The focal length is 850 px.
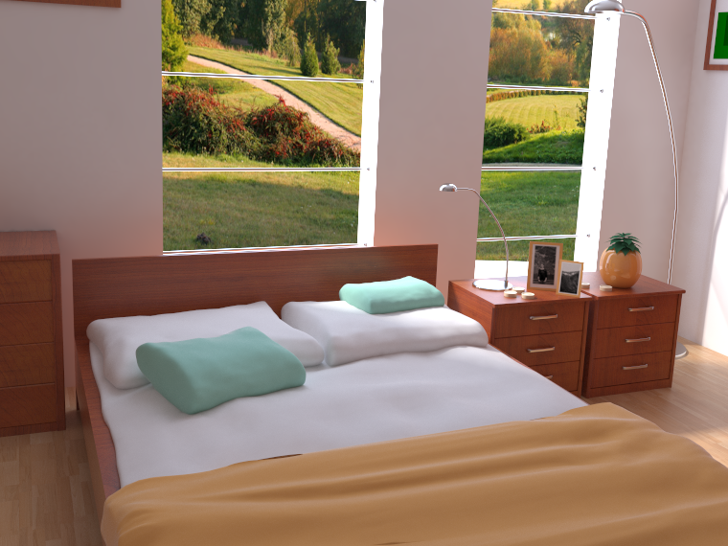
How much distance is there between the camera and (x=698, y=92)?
160 inches

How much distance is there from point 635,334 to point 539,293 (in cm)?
47

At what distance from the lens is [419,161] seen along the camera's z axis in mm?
3675

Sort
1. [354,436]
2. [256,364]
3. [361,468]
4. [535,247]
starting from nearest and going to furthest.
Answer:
[361,468]
[354,436]
[256,364]
[535,247]

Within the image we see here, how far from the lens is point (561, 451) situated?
6.97 feet

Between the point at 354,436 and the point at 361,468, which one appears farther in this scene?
the point at 354,436

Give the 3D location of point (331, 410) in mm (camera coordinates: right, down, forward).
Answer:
(-90, 386, 2409)

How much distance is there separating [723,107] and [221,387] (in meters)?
2.81

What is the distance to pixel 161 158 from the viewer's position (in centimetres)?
328

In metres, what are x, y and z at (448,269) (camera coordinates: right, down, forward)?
(0.39, -0.02, 3.85)

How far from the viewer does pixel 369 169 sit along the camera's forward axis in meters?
3.68

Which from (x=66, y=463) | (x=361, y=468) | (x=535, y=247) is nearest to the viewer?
(x=361, y=468)

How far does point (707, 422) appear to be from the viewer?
10.6 ft

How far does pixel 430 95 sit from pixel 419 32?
0.27 m

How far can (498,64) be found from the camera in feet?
18.7

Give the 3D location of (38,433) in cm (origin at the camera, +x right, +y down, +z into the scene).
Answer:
(-110, 54, 294)

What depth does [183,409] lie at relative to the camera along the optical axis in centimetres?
236

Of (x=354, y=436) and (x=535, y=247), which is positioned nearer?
(x=354, y=436)

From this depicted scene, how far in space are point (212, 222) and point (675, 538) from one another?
13.8 feet

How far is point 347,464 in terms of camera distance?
6.66 feet

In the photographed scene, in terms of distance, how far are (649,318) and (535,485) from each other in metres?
1.71

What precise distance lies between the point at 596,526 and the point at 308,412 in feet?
2.88

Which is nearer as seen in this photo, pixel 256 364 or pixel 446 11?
pixel 256 364
